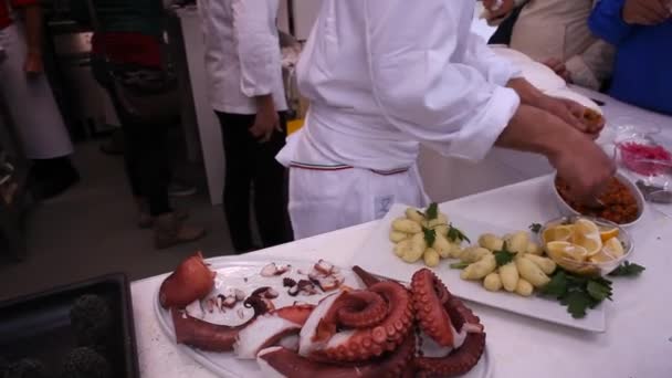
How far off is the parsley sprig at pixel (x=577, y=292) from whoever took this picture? About 1.110 meters.
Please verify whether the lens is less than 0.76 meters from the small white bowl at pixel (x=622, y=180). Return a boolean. False
